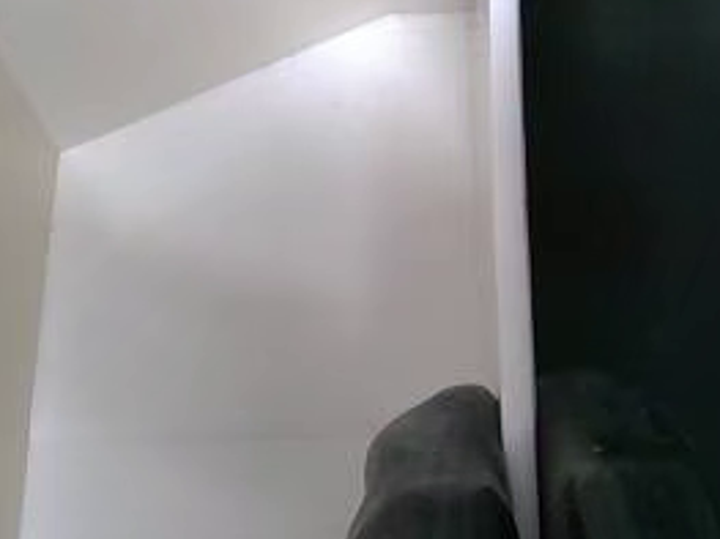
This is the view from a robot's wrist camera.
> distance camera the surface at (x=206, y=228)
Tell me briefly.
6.3 in or so.
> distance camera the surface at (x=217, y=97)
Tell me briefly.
6.7 in or so.
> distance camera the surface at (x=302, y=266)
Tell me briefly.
6.3 in or so.
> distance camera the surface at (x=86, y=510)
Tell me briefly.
5.6 in or so.
